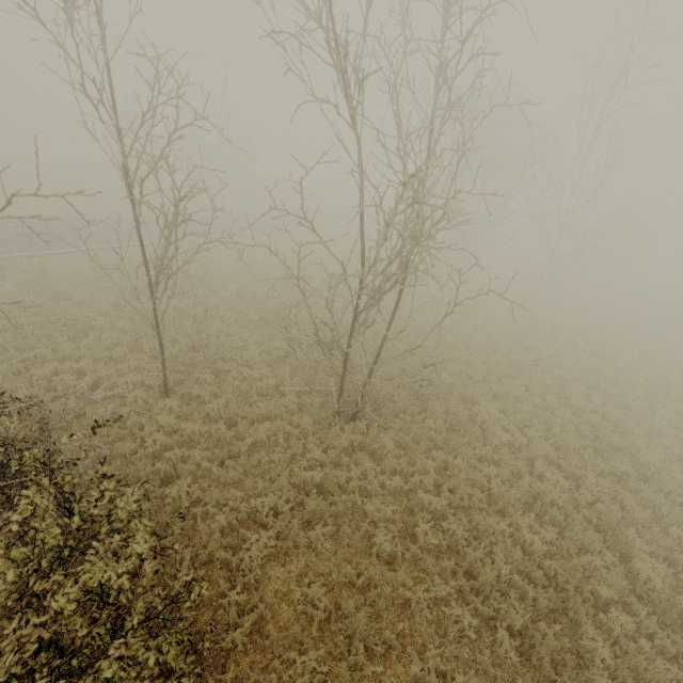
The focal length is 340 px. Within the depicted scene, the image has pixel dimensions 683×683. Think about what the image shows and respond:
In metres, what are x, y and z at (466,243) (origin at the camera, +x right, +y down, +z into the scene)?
(8.50, -6.62, 23.16)

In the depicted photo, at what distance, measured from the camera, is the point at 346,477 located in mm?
8656

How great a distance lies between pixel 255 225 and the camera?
27453mm

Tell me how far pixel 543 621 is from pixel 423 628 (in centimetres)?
253

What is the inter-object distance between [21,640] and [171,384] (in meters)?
7.69

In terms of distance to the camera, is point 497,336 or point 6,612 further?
point 497,336

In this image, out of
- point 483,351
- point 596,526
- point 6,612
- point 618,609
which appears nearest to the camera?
point 6,612

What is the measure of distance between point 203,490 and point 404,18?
40.9ft

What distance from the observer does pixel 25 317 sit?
11852 millimetres

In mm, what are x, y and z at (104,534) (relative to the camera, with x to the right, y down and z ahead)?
(-2640, 2142, 3797)

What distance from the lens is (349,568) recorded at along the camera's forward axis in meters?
6.57

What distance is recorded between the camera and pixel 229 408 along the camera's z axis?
30.7ft

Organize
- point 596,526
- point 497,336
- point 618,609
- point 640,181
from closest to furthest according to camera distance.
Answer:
point 618,609
point 596,526
point 497,336
point 640,181

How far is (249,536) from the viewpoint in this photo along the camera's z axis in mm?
6547

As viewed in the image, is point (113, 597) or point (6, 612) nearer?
point (113, 597)

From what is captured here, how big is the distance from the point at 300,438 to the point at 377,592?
3.97 m

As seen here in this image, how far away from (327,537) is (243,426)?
3444 mm

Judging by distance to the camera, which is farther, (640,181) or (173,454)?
(640,181)

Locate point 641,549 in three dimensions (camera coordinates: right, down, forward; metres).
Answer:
(7.02, 4.85, 7.98)

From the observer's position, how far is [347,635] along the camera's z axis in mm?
5891

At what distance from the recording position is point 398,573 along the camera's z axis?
6855mm

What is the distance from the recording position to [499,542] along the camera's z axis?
24.8ft

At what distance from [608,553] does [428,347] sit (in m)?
8.85
